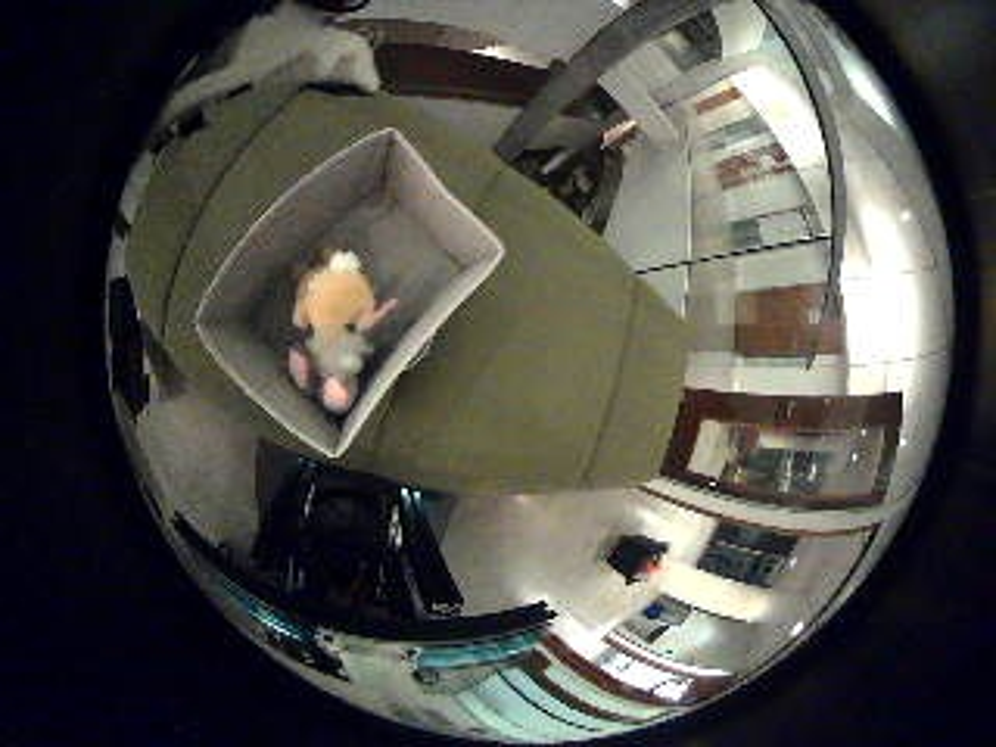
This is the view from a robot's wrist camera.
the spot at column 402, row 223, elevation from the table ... 2.1 centimetres
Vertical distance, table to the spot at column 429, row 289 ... 1.6 centimetres
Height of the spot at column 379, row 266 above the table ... 1.9 centimetres
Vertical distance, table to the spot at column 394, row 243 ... 2.0 centimetres
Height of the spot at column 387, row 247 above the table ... 2.0 centimetres
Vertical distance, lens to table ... 43.3 centimetres
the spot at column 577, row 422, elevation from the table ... 0.0 centimetres
